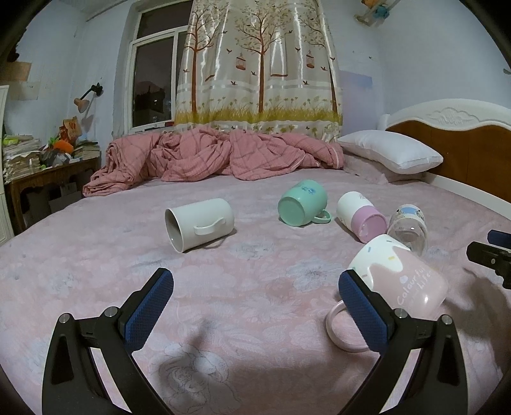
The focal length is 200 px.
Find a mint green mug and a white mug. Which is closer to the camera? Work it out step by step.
Mint green mug: at (302, 203), depth ≈ 39.0 cm
White mug: at (200, 223), depth ≈ 31.0 cm
Depths: 31.0 < 39.0
Answer: white mug
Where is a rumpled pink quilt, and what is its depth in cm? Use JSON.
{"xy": [211, 156], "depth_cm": 96.9}
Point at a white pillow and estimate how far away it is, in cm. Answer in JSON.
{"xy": [393, 152], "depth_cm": 73.1}
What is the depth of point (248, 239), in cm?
36.0
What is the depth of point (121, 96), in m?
1.195
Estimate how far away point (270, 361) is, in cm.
12.7
